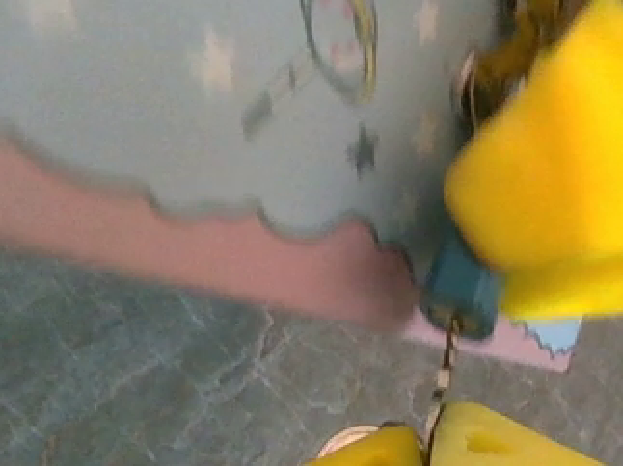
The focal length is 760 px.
- The point at column 550, row 378 is how far from the point at column 433, row 187? Report lengths in centimetres. No need to be exact. Answer in a sentence.
- In the real scene, the point at column 433, row 187 and the point at column 550, row 378 are separated by 23 centimeters, point to point.
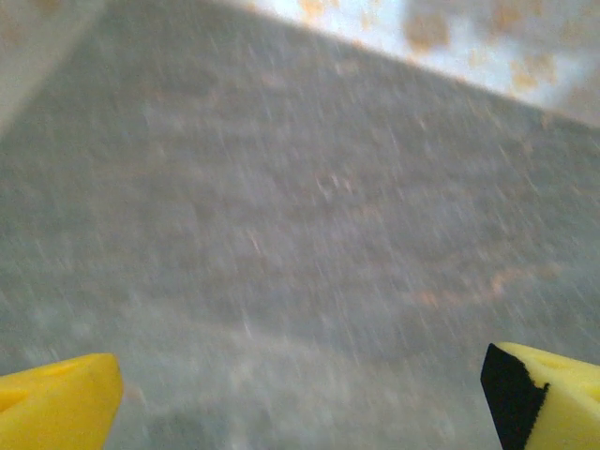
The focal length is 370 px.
- The point at column 150, row 249 is how far from the point at column 418, row 362? Report lengths in centimetres. No need to be exact. Answer in a sentence.
- In the real scene, the point at column 418, row 362 and the point at column 150, row 249 are separated by 23 centimeters, point to point.
